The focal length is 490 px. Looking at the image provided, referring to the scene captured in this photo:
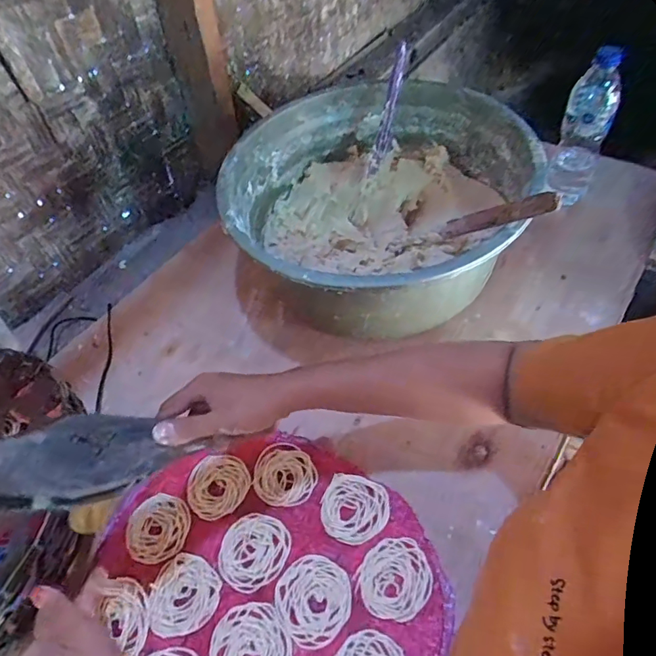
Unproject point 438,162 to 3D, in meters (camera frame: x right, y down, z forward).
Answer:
(0.165, -0.247, 0.733)

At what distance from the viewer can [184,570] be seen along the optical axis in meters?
0.507

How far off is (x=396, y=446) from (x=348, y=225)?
1.142 ft

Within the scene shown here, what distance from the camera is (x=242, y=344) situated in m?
0.714

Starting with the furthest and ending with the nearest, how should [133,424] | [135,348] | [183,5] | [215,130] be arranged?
[215,130]
[183,5]
[135,348]
[133,424]

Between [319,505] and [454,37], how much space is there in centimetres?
131.8

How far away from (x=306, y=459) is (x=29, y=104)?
2.186ft

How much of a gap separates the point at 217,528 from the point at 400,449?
0.738 feet

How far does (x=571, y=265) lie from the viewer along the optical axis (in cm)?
72.7

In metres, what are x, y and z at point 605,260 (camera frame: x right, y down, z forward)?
(0.411, -0.100, 0.728)

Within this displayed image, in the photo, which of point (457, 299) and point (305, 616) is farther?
point (457, 299)

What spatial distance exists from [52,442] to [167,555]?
22.1 centimetres

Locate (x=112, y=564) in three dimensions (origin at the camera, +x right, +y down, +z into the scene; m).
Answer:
(-0.223, 0.245, 0.509)

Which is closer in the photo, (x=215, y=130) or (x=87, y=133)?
(x=87, y=133)

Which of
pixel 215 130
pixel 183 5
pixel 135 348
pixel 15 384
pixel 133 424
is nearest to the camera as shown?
pixel 133 424

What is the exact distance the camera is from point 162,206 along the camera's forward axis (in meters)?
1.009

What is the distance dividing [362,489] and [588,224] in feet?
1.786

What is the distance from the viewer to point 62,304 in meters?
0.907

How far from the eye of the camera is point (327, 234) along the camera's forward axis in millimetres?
769

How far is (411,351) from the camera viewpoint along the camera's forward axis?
48.7cm

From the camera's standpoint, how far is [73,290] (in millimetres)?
917

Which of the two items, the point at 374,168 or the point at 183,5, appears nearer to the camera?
the point at 374,168

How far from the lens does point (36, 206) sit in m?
0.808
